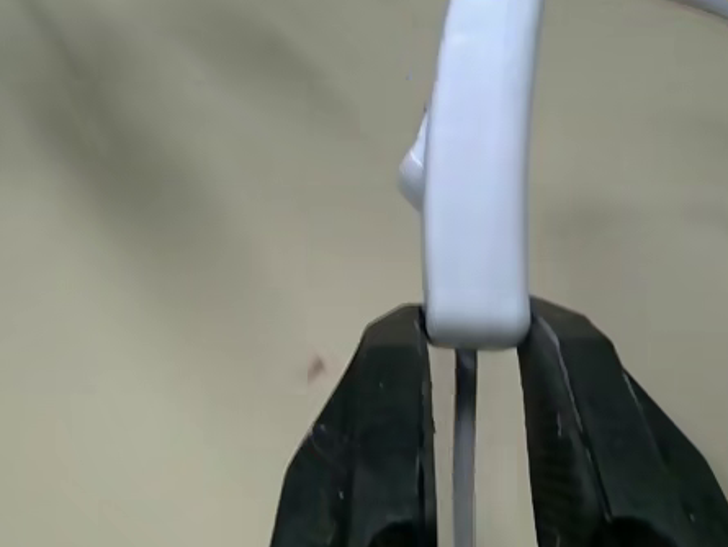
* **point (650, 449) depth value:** 64 mm
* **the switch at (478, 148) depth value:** 88 mm
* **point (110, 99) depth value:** 263 mm
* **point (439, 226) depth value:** 88 mm
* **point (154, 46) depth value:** 265 mm
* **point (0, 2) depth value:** 307 mm
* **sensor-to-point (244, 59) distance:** 252 mm
